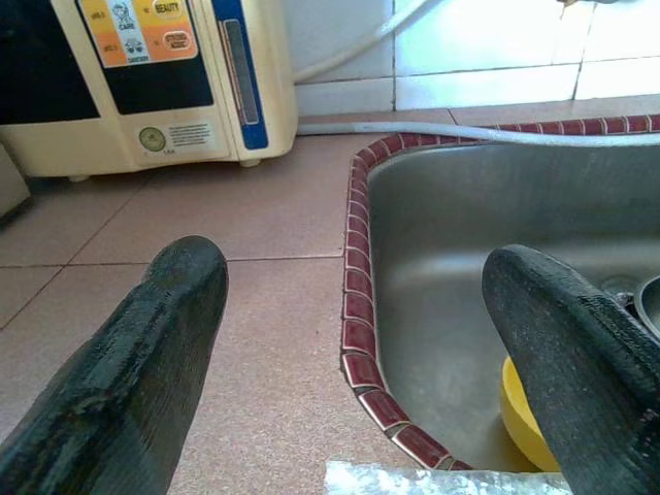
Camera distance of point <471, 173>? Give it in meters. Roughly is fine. about 0.40 m
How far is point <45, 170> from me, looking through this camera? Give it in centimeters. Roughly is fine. about 33 cm
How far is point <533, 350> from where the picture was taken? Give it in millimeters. about 82 mm
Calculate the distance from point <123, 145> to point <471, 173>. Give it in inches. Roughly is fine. about 12 in
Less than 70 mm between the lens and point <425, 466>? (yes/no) no
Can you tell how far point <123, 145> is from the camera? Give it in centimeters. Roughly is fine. about 32 cm
